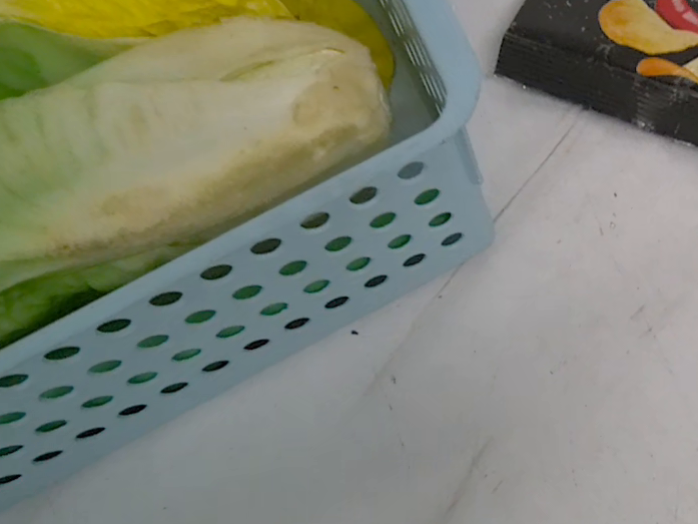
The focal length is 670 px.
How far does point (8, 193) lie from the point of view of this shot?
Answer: 8.7 inches
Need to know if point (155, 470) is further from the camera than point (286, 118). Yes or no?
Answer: Yes
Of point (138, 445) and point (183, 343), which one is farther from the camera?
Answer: Point (138, 445)
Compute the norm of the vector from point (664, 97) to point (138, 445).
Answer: 9.0 inches
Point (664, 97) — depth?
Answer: 9.6 inches
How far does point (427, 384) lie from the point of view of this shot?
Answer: 9.8 inches
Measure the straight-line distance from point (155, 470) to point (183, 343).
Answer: 2.4 inches
